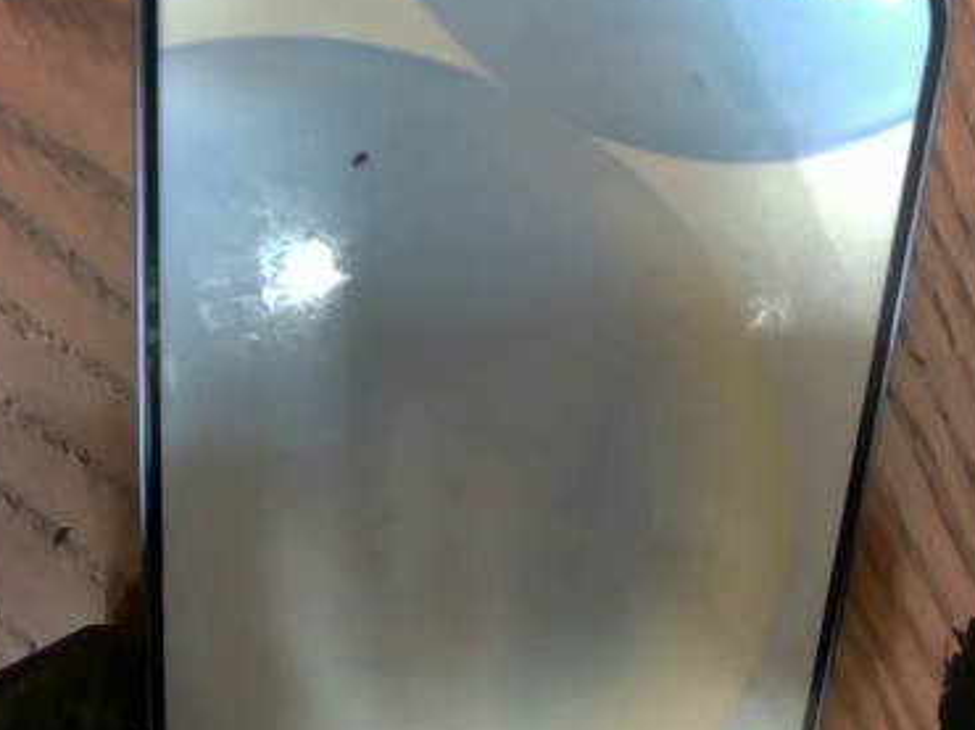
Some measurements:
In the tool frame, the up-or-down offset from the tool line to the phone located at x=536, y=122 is 6cm up.
